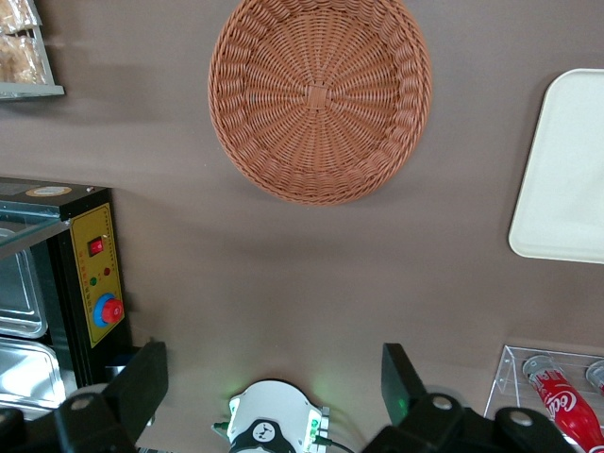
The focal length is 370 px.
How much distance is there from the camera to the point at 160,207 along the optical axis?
2.046 ft

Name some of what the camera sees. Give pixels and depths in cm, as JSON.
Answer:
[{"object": "tray", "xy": [566, 189], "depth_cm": 52.7}, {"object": "basket", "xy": [322, 99], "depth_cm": 52.2}]

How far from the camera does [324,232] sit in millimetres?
601

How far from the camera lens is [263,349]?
27.57 inches

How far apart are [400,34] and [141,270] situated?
0.57 meters

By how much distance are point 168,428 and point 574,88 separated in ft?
3.18

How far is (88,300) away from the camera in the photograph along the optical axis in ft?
1.91

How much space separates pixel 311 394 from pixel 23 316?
53.3cm

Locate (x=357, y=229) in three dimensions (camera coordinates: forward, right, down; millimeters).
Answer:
(592, 85, -3)

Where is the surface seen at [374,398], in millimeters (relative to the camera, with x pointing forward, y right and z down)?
(706, 135, 324)

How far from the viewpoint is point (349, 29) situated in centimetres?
48.6

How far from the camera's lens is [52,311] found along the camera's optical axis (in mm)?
567

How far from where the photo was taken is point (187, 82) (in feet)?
1.79

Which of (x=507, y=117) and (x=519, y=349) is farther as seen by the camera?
(x=519, y=349)

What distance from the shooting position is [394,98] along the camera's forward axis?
511 millimetres

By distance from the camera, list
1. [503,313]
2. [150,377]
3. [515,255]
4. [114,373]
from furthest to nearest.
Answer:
[114,373] → [503,313] → [515,255] → [150,377]

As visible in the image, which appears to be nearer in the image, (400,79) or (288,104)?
(400,79)

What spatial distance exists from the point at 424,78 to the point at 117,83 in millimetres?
452
